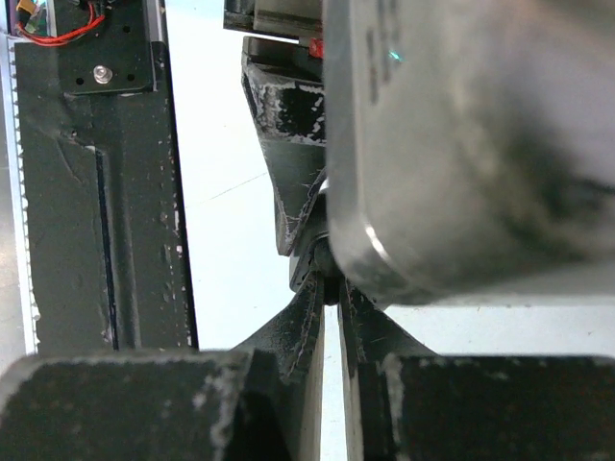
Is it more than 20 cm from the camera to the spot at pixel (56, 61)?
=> Yes
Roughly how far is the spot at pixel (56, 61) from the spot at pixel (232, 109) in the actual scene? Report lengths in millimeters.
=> About 145 mm
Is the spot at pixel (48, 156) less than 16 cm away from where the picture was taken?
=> No
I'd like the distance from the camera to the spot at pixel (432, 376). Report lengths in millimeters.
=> About 33 mm
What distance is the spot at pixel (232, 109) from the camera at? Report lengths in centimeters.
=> About 35.5 cm
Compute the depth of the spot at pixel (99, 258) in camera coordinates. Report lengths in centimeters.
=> About 34.3 cm
